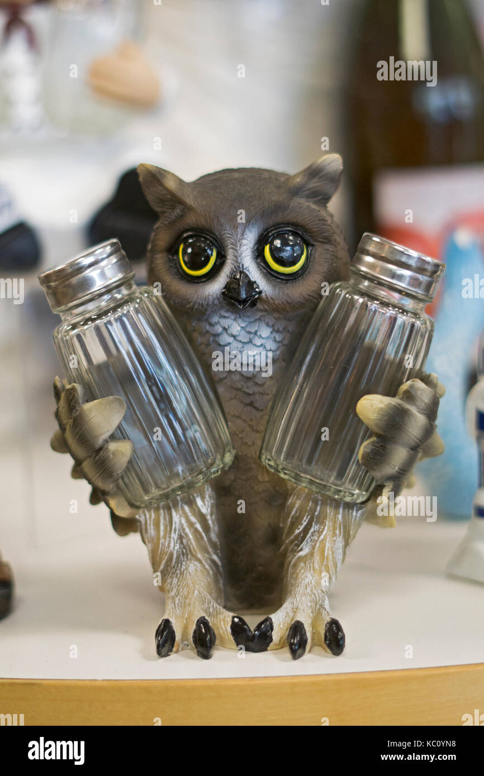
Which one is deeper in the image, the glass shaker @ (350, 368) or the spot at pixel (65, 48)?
spot at pixel (65, 48)

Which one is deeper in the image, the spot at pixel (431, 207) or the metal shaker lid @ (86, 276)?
spot at pixel (431, 207)

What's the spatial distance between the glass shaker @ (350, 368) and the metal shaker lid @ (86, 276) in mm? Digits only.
105

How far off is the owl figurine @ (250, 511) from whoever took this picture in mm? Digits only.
453

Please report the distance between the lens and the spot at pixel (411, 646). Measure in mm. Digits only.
423

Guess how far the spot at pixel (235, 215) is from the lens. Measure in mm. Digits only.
425

